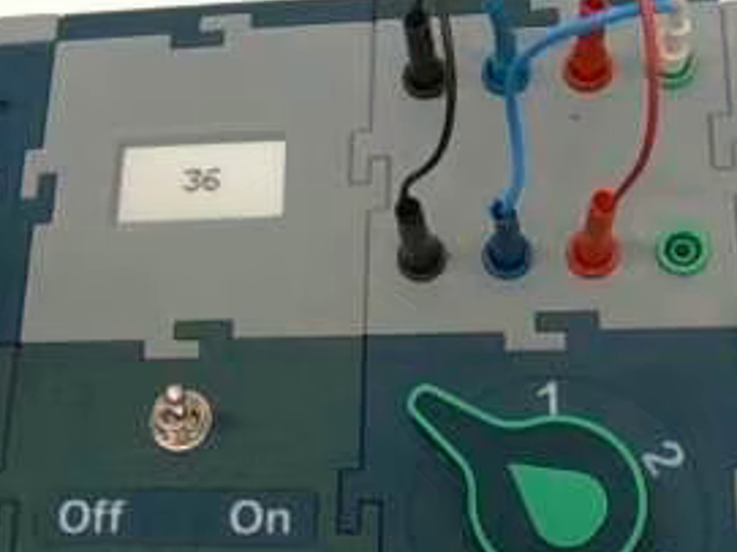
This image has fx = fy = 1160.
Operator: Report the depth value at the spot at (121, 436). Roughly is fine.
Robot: 12 inches or so.
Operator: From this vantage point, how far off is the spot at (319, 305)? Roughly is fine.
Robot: That's 13 inches.
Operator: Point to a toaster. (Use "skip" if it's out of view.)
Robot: skip
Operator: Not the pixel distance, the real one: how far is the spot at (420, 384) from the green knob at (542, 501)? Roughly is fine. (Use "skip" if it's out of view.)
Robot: approx 2 inches
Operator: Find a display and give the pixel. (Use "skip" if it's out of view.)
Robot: (199, 178)
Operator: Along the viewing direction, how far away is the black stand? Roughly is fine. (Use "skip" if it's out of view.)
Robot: skip
